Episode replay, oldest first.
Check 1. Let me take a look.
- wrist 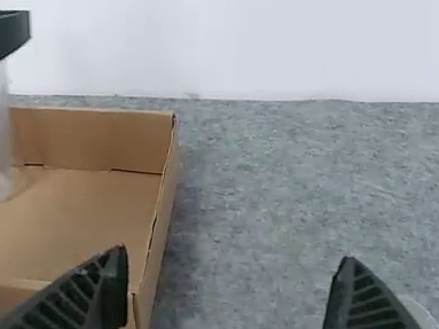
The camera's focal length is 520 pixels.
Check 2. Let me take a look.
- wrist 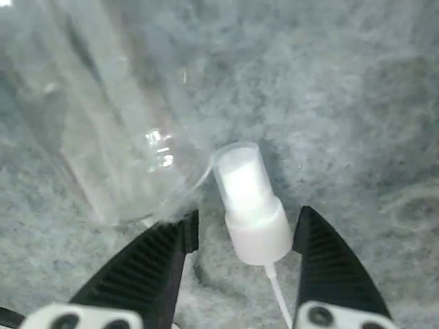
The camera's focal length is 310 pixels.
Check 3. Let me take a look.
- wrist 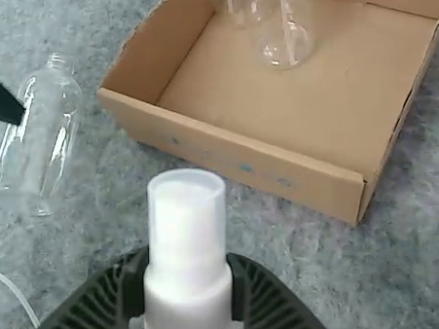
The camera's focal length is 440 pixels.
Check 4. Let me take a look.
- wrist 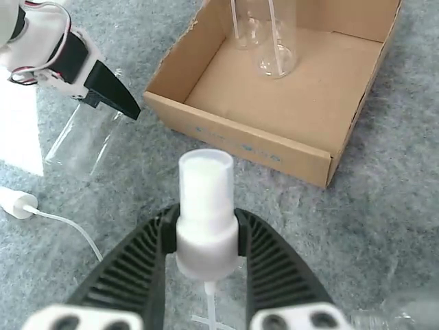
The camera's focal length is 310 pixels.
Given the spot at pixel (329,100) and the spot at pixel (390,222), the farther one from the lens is the spot at pixel (329,100).
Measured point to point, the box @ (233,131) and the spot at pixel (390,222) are 12.7cm apart.
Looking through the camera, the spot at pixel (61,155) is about 30.5cm away.
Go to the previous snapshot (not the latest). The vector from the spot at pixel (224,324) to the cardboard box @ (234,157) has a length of 12.2cm.
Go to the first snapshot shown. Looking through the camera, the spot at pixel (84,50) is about 57.1cm away.
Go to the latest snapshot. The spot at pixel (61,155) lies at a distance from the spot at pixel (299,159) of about 23.2cm.
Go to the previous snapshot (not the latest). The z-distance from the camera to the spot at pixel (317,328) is 9.6cm.
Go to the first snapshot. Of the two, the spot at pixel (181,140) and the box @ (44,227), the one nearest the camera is the box @ (44,227).
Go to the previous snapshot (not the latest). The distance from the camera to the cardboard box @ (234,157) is 23.0cm.
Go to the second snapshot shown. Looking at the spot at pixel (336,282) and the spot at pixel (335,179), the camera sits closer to the spot at pixel (336,282).
